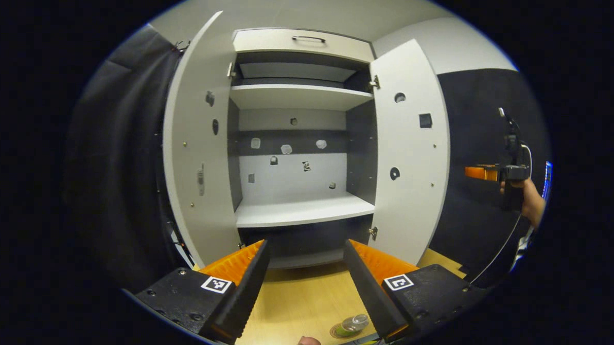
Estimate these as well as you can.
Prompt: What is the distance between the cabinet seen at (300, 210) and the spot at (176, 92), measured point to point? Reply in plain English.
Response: The cabinet seen at (300, 210) and the spot at (176, 92) are 503 millimetres apart.

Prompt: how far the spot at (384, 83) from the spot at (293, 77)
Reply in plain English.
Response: The estimated distance from the spot at (293, 77) to the spot at (384, 83) is 425 millimetres.

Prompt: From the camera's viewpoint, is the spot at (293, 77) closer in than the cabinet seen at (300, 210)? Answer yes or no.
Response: No.

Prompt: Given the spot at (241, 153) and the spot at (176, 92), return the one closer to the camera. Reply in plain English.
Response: The nearer to the camera, of the spot at (241, 153) and the spot at (176, 92), is the spot at (176, 92).

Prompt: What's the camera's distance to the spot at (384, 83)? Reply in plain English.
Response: The distance between the camera and the spot at (384, 83) comes out to 408 millimetres.

